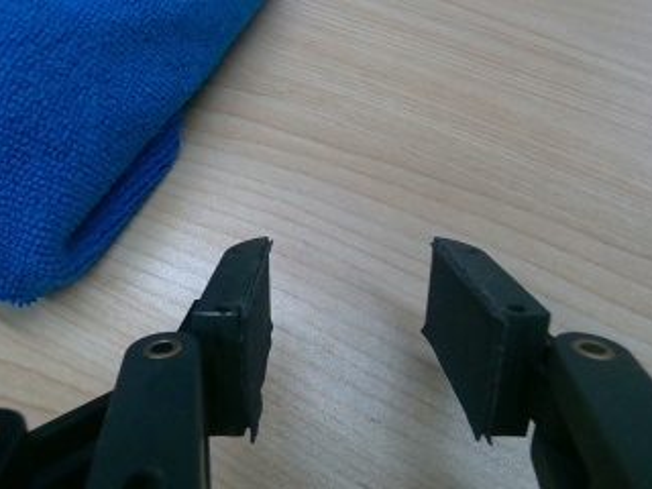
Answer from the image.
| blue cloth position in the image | (13, 123) |
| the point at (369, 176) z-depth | 15 centimeters. |
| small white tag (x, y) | Not in frame. |
